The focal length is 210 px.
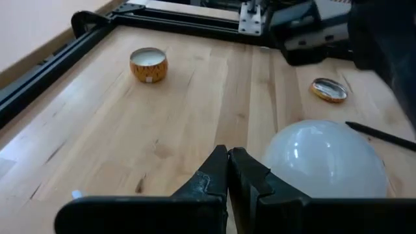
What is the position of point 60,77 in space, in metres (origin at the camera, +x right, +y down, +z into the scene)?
(-0.247, -0.069, 0.346)

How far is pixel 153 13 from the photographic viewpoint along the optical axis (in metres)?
0.511

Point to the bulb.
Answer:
(325, 162)

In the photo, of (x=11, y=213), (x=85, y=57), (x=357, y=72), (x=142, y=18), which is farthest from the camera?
(x=142, y=18)

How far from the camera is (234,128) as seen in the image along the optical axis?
0.299 meters

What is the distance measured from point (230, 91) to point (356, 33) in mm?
228

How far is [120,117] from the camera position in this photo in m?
0.297

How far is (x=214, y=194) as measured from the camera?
0.059 meters

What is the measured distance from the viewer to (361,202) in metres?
0.035

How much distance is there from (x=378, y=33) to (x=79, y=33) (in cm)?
52.2

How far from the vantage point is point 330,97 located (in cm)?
35.1

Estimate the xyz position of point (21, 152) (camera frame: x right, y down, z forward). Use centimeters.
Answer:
(-22.3, 4.0, 24.7)

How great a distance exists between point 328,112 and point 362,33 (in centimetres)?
23.0

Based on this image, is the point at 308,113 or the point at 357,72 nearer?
the point at 308,113

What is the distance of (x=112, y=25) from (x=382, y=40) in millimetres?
496

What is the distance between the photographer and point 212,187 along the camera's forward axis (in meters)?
0.063

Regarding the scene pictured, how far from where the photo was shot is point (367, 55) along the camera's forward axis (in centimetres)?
14.5

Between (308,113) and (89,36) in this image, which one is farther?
(89,36)
